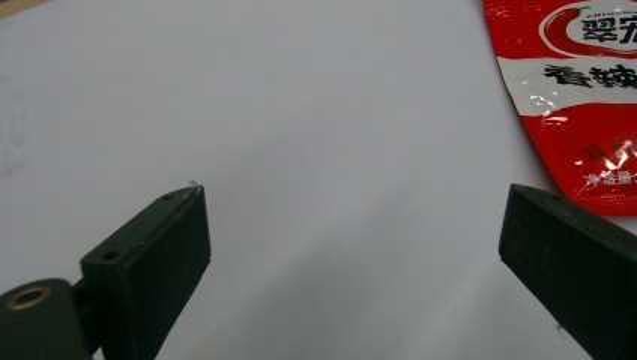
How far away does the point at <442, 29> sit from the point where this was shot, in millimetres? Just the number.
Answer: 242
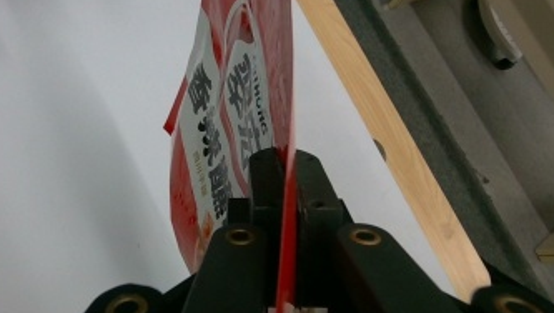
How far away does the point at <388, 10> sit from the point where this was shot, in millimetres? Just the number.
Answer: 1572
